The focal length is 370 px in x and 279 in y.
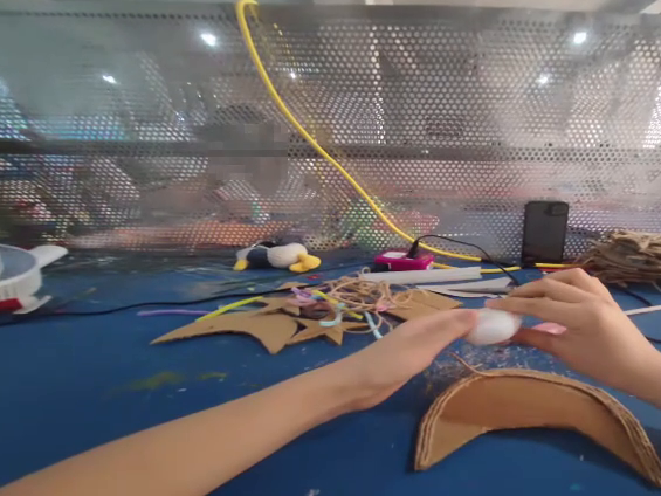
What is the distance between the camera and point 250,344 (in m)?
0.462

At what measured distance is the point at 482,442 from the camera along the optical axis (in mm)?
240

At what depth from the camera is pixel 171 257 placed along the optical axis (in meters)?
0.857

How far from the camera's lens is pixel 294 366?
403mm

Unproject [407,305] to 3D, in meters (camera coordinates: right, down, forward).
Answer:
(0.101, 0.104, 0.498)

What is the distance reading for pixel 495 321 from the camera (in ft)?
0.839

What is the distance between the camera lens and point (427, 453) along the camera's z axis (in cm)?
23.9

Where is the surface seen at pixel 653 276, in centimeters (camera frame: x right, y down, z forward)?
(48.3, 5.0, 44.5)

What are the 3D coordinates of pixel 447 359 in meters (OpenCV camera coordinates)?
(0.118, 0.156, 0.361)

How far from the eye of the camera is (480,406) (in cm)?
27.3

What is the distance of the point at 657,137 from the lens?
19.82 inches

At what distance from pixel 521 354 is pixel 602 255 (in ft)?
1.115

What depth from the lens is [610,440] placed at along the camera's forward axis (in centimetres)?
20.9
